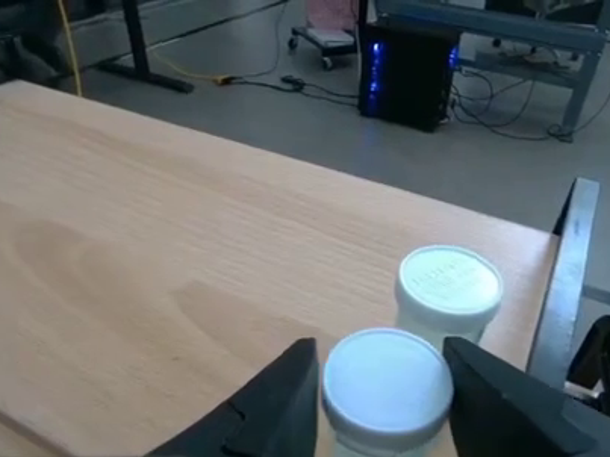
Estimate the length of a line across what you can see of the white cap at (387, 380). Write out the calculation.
Actual span ~ 2.7 cm
Endpoints: (387, 329), (387, 451)
Apparent span = 451 - 329 = 122 px
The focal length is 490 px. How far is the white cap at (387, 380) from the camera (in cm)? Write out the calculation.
Depth = focal length * actual span / apparent span = 490 * 2.7 / 122 = 10.8 cm
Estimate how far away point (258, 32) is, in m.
3.866
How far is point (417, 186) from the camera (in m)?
2.211
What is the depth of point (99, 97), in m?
2.820
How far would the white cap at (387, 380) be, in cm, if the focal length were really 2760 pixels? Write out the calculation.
Depth = focal length * actual span / apparent span = 2760 * 2.7 / 122 = 61.1 cm
